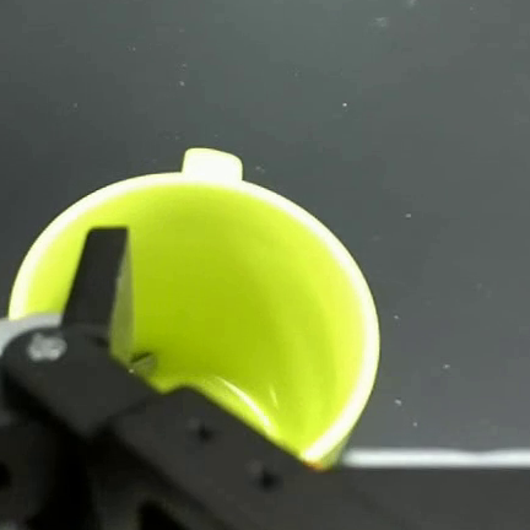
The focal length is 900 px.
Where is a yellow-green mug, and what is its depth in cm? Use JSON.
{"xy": [257, 324], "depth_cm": 26.3}
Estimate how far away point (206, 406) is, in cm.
9.5
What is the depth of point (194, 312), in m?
0.269
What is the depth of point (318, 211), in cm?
36.0
